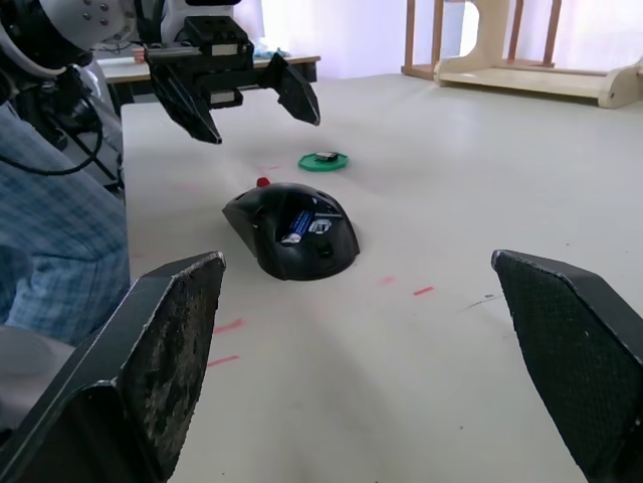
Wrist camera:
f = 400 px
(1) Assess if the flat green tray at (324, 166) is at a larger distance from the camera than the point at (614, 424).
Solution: Yes
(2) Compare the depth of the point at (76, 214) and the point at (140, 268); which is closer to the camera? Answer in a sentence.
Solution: In the comparison between the point at (76, 214) and the point at (140, 268), the closer to the camera is the point at (140, 268).
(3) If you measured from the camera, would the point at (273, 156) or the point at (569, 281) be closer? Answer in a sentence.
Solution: Of the point at (273, 156) and the point at (569, 281), the shallower in depth is the point at (569, 281).
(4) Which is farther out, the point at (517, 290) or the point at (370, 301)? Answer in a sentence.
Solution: Depth comparison of the point at (517, 290) and the point at (370, 301): the farther is the point at (370, 301).
